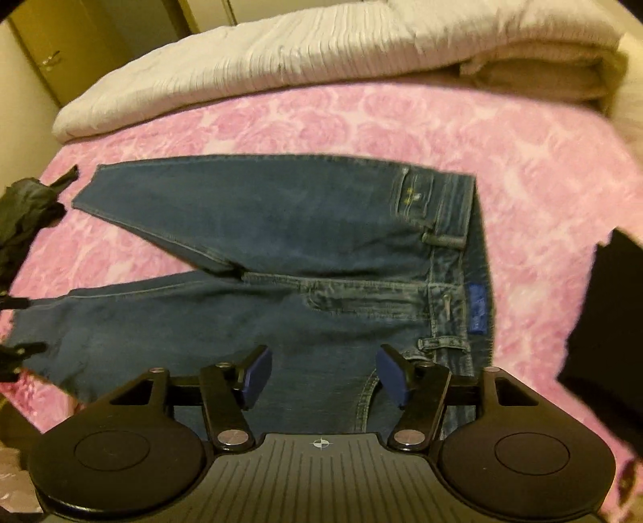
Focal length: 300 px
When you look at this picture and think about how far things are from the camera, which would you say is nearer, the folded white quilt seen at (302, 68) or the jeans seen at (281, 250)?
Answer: The jeans.
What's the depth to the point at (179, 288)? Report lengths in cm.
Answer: It's 37 cm away.
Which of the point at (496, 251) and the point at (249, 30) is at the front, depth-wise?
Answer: The point at (496, 251) is closest.
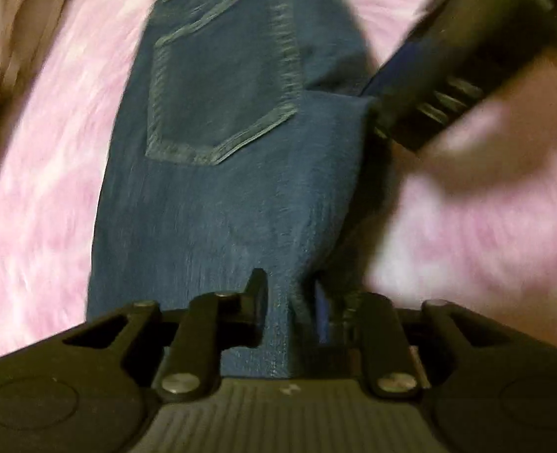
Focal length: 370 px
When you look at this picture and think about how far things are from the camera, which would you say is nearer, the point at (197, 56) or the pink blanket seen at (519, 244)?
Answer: The pink blanket seen at (519, 244).
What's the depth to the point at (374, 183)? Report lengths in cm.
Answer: It's 21 cm away.
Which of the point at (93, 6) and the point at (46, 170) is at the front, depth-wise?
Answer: The point at (46, 170) is closest.
